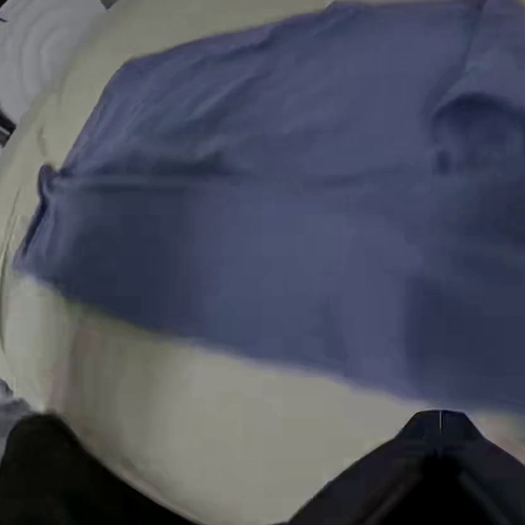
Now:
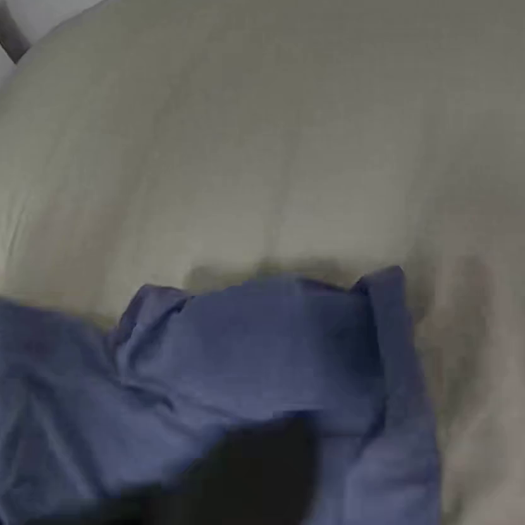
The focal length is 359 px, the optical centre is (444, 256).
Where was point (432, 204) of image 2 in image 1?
out of view
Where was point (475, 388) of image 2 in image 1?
out of view
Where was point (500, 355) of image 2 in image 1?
out of view
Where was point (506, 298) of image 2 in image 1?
out of view
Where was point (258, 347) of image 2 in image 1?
[422, 71]
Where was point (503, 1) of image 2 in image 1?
out of view
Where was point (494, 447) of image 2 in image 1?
out of view
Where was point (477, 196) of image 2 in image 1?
out of view
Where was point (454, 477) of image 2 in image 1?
out of view
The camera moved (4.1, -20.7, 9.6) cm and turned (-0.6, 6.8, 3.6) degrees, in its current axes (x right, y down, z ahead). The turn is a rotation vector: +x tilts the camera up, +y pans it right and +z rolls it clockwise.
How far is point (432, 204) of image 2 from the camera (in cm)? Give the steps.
Match in image 1: out of view, so can't triangulate
Depth ≈ 21.0 cm
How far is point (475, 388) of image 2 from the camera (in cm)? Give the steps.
Match in image 1: out of view, so can't triangulate
Depth ≈ 17.0 cm
